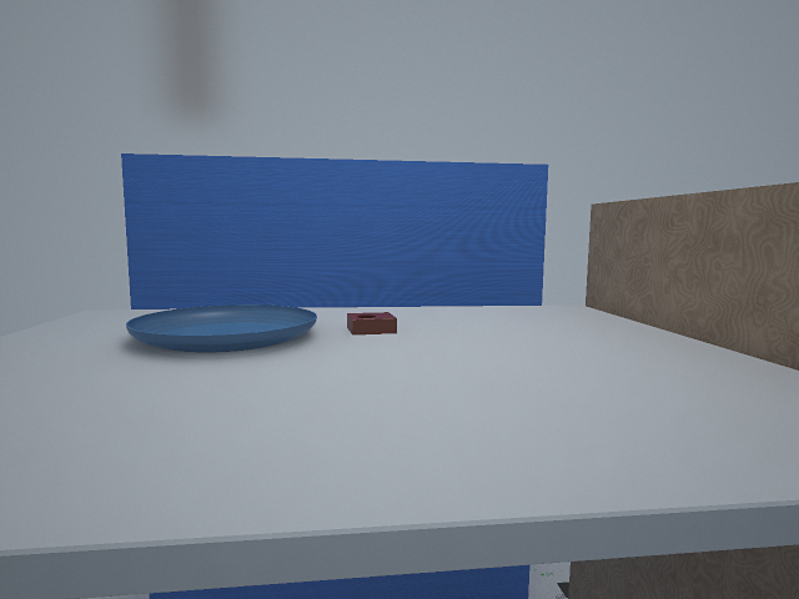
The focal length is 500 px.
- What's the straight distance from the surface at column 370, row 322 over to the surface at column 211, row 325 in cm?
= 27.4
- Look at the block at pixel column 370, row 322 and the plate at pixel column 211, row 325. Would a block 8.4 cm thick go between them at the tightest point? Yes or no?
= no
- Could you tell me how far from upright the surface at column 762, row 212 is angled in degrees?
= 0
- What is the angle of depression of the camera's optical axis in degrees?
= 8
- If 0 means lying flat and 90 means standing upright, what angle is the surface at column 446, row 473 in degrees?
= 0
